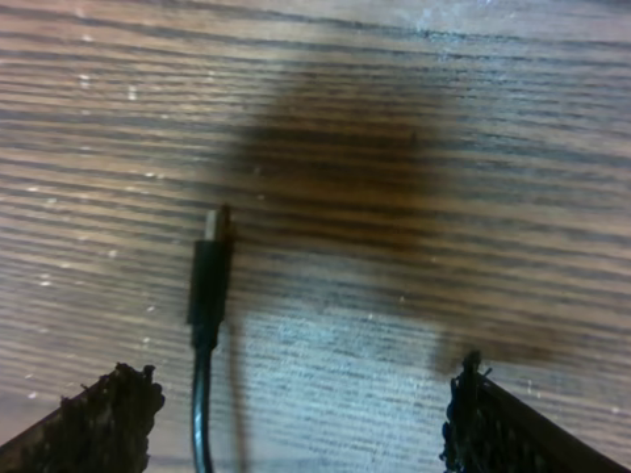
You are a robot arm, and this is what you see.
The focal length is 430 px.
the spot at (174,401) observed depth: 5.0 inches
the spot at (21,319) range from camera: 5.1 inches
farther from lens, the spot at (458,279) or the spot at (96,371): the spot at (96,371)
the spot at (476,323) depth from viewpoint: 4.2 inches
